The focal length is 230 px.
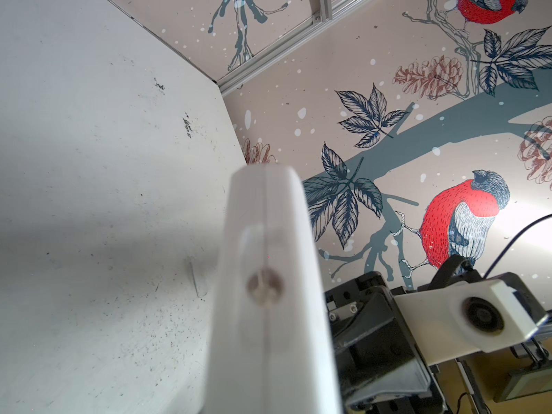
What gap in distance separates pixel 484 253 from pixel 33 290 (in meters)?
0.930

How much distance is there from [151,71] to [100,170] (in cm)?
29.0

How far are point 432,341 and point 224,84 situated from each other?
0.900 metres

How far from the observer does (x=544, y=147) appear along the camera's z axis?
0.603 m

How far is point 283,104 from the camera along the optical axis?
31.88 inches

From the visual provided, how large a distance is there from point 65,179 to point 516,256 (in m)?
0.991

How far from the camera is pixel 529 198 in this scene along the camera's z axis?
0.625 meters

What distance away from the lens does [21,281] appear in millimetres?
198

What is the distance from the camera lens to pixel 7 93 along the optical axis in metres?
0.232

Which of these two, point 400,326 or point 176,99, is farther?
point 176,99

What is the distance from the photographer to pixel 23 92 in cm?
24.6

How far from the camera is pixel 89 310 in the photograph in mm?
237

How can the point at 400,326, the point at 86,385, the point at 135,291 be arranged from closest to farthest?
the point at 400,326 < the point at 86,385 < the point at 135,291

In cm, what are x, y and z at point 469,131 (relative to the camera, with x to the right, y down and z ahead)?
(53.2, -19.4, 64.9)

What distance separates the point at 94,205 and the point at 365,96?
2.435ft

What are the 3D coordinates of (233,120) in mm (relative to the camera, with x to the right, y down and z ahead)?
(-163, -308, 876)

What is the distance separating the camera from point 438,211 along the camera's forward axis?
691 millimetres

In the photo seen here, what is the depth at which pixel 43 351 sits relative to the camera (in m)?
0.197

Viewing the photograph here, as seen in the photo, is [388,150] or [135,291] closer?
[135,291]

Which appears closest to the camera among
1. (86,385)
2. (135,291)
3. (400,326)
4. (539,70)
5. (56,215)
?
(400,326)

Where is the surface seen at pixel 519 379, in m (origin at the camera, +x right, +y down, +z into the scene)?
(0.564, 0.373, 0.560)

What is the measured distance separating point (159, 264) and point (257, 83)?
71.3 centimetres

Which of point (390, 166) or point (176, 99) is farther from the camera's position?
point (390, 166)
